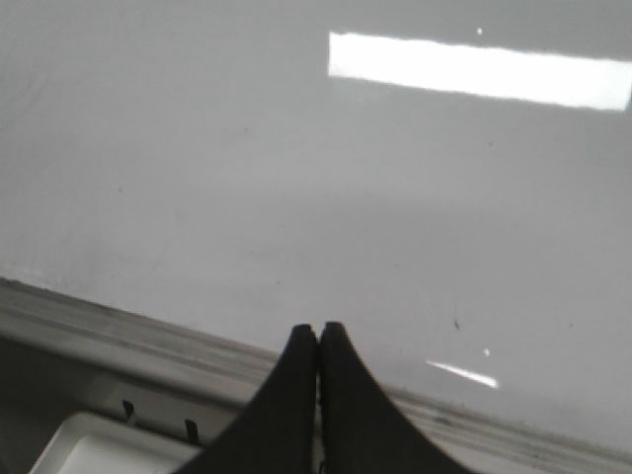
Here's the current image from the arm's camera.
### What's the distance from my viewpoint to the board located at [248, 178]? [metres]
0.191 m.

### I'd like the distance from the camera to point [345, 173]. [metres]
0.187 m.

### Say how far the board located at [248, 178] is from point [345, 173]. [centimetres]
3.8 cm.

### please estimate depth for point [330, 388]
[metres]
0.093 m.

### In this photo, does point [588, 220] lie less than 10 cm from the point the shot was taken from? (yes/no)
No.

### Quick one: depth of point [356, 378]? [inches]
3.5 in.

